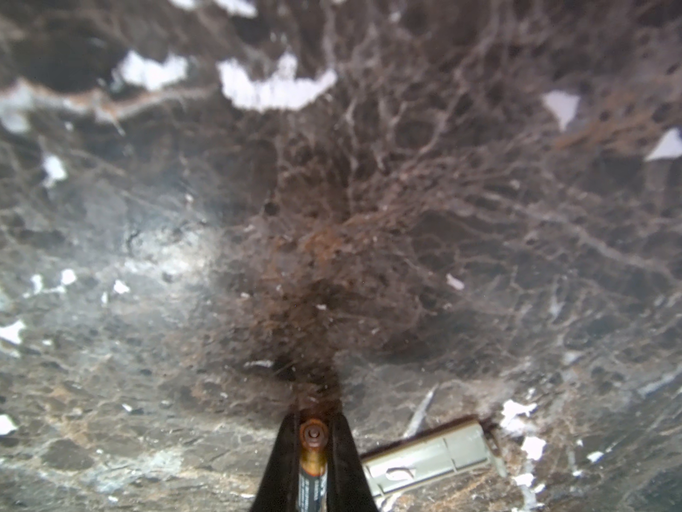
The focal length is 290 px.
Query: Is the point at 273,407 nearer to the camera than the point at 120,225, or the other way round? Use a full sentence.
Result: In the depth comparison of the point at 120,225 and the point at 273,407, the closer one is the point at 120,225.
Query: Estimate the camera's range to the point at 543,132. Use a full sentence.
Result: The camera is separated from the point at 543,132 by 0.066 metres.
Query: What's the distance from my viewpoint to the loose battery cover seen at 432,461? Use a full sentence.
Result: The depth of the loose battery cover seen at 432,461 is 0.107 metres.
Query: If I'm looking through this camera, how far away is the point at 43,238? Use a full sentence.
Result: In camera coordinates, the point at 43,238 has a depth of 0.058 metres.
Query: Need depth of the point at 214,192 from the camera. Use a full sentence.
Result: The point at 214,192 appears at a camera distance of 0.060 metres.
